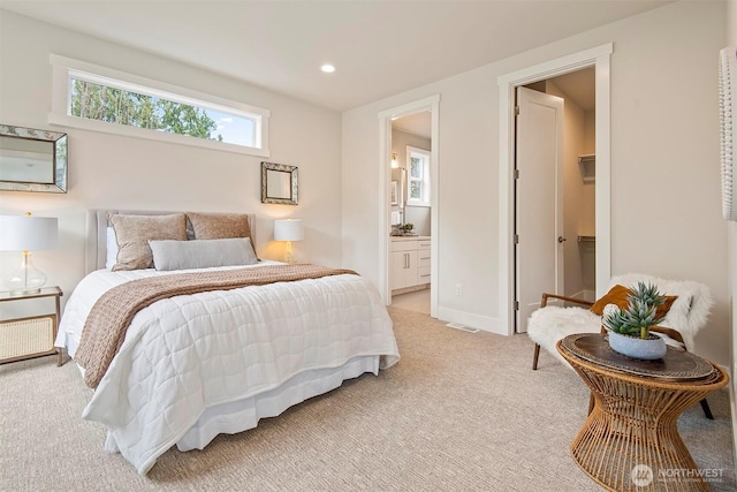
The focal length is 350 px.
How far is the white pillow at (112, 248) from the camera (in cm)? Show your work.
Edges: (111, 226), (110, 270)
True span: about 37.5 cm
Span in the image = sqrt((111 - 110)^2 + (270 - 226)^2) = 44 px
Distance from the camera = focal length * true span / span in the image = 350 * 37.5 / 44 = 298.3 cm
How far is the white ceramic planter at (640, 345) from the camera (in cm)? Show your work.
Edges: (608, 344), (667, 349)
True span: about 24.7 cm
Span in the image = sqrt((667 - 608)^2 + (349 - 344)^2) = 59 px
Distance from the camera = focal length * true span / span in the image = 350 * 24.7 / 59 = 146.5 cm
